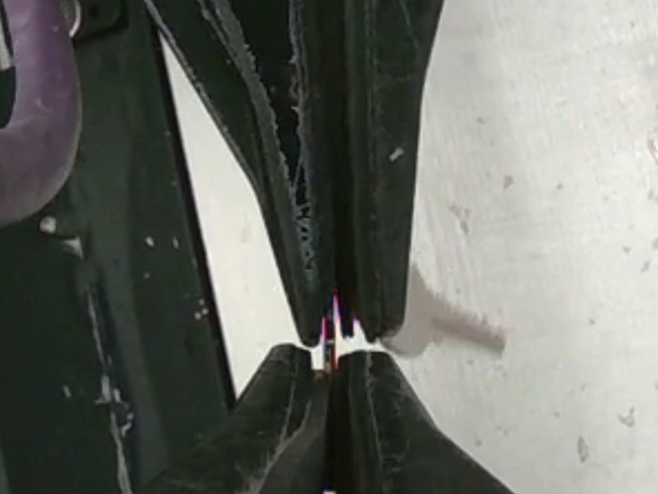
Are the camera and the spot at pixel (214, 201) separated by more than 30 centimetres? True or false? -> True.
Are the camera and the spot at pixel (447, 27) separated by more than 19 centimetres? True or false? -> True.
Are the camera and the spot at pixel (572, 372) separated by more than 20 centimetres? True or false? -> True.
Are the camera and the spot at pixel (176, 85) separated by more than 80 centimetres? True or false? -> False.
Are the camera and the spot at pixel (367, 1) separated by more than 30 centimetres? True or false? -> False.
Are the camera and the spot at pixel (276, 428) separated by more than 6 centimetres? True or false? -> True.
